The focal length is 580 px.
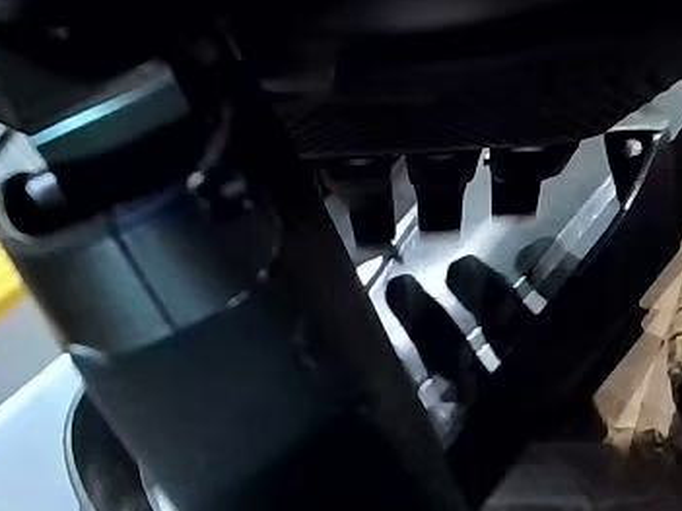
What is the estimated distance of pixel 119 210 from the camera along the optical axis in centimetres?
5.6

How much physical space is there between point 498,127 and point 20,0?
4.8cm

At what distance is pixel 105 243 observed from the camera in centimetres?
5.6

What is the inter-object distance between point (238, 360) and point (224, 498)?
1.7 cm

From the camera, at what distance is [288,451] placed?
6.0 cm

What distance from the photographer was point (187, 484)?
0.06 meters

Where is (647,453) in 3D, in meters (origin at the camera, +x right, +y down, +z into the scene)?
(0.047, 0.030, 0.083)

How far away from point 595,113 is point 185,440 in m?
0.06

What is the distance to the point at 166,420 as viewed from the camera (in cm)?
6.0

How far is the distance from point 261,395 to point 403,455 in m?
0.02

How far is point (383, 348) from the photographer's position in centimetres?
6.5

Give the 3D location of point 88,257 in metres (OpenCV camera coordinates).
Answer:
(-0.023, 0.000, 0.057)

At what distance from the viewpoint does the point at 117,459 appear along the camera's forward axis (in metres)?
0.15

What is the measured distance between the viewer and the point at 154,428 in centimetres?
6.0

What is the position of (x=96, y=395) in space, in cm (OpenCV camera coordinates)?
(-2.6, 1.5, 6.2)

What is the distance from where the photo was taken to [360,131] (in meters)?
0.07

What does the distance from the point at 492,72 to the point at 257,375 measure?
0.125 ft
